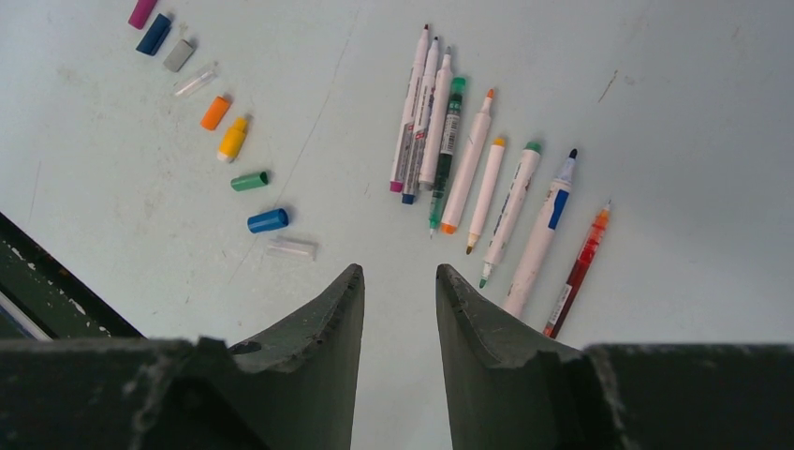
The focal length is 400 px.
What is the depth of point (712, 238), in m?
0.268
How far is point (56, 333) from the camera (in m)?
0.405
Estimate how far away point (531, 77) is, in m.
0.299
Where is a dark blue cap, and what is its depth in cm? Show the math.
Pixel: (272, 220)
Endpoints: (248, 227), (286, 216)
Size in the image = sqrt((286 - 248)^2 + (227 - 216)^2) = 40 px
True size ≈ 3.4 cm
Distance from the camera = focal length * true size / size in the image = 400 * 3.4 / 40 = 34.0 cm
